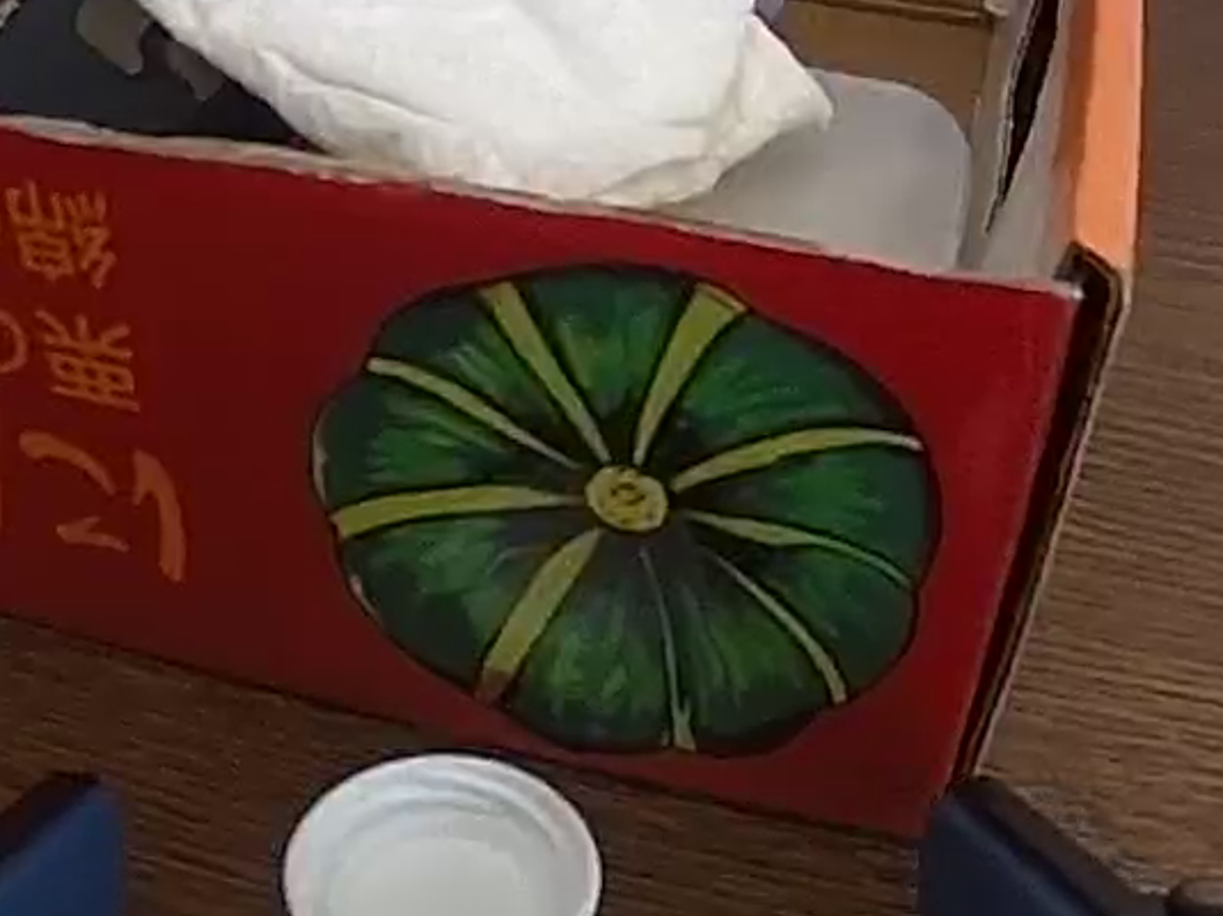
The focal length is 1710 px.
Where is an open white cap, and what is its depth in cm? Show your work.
Pixel: (450, 894)
Edges: (282, 901), (601, 901)
Apparent size = 601 − 282 = 319 px
Real size ≈ 3.0 cm
Depth = focal length × real size / apparent size = 1710 × 3.0 / 319 = 16.1 cm
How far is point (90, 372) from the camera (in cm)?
16.7
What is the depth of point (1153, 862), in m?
0.172
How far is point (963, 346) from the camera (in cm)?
13.7
